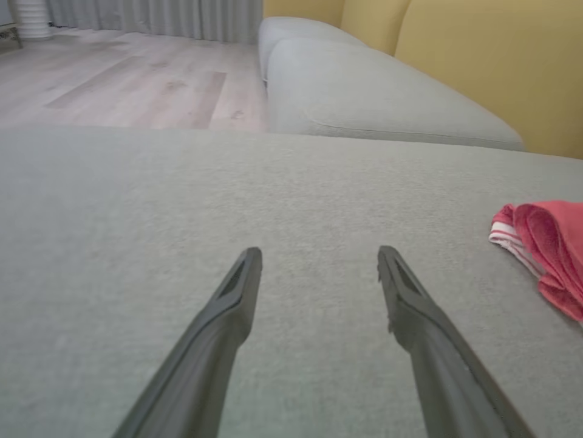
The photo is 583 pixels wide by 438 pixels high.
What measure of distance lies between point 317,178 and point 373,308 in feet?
0.489

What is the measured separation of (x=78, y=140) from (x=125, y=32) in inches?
141.61

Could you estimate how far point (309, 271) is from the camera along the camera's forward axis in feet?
0.636

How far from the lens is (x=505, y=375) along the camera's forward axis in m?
0.148

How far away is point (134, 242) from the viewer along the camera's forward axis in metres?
0.206

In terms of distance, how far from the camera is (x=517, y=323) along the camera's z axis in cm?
17.2

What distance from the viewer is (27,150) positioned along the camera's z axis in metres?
0.311

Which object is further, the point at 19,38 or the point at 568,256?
the point at 19,38

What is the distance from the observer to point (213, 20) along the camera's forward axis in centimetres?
317.0

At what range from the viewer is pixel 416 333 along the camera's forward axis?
0.241ft

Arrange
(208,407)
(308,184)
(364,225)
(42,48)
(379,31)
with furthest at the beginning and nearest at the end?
(42,48) > (379,31) > (308,184) > (364,225) > (208,407)

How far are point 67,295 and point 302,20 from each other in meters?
2.497

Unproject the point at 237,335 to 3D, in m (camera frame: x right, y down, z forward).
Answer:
(-0.014, 0.031, 0.078)

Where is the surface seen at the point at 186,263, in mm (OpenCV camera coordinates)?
(-66, 29, 194)

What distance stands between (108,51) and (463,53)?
2.529 m

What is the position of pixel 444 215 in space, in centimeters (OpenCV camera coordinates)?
(13.6, -0.4, 25.3)

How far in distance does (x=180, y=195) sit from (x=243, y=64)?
2498 millimetres

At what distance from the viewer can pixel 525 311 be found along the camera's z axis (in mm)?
179

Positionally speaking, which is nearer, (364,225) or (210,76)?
(364,225)

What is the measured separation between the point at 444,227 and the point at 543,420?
144 millimetres

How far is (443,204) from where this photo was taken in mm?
265

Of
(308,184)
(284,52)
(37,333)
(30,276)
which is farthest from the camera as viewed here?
(284,52)
